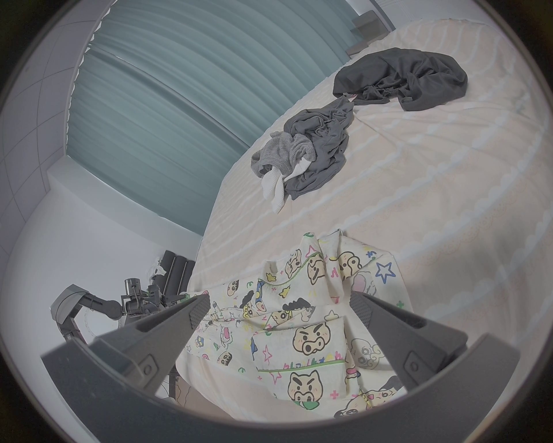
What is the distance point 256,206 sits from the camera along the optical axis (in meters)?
0.51

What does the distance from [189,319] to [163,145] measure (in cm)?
187.8

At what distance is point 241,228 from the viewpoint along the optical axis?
50.3cm

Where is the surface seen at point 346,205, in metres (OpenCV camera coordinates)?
(0.121, -0.029, 0.241)

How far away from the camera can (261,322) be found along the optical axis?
235 mm

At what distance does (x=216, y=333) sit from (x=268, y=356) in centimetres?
19.0

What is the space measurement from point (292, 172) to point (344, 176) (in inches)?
5.04

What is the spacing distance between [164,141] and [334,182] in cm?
178.0

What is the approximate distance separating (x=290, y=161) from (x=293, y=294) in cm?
28.5

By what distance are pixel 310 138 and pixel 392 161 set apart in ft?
0.62

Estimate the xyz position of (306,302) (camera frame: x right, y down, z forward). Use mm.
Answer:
(38, 101, 170)

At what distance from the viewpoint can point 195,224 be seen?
2134 millimetres

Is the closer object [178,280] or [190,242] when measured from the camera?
[178,280]

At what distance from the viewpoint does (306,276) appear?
0.19 metres

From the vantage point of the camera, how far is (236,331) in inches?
9.80

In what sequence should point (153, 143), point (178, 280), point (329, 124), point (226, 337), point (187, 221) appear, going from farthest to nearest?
point (187, 221) → point (178, 280) → point (153, 143) → point (329, 124) → point (226, 337)

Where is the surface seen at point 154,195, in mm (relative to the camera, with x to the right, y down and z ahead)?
(-1657, -357, 1663)

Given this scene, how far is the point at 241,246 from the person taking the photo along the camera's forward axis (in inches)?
17.60

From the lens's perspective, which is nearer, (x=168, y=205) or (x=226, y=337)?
(x=226, y=337)

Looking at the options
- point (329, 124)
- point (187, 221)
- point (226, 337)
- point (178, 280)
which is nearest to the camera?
point (226, 337)

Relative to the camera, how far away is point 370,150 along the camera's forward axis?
246 mm

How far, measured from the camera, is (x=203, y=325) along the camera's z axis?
352 mm

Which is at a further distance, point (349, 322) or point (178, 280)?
point (178, 280)
